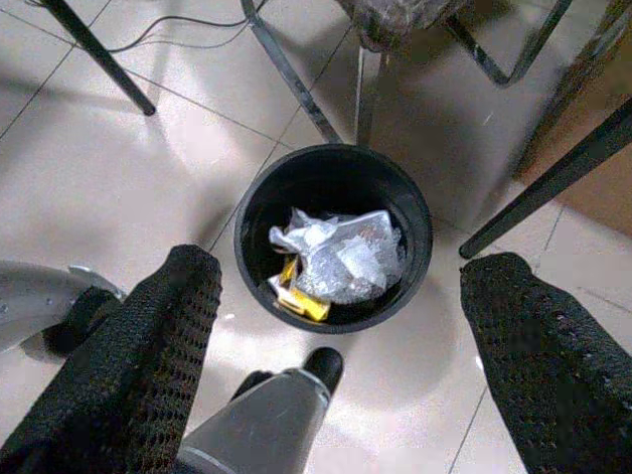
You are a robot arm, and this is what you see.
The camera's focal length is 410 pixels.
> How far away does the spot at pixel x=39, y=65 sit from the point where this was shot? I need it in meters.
0.884
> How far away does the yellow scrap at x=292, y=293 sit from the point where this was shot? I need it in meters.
0.597
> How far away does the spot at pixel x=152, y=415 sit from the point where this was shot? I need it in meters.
0.064
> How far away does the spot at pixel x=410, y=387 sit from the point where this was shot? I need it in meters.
0.669
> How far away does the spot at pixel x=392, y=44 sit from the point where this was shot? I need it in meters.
0.435
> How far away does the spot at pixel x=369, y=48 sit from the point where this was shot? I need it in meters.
0.443
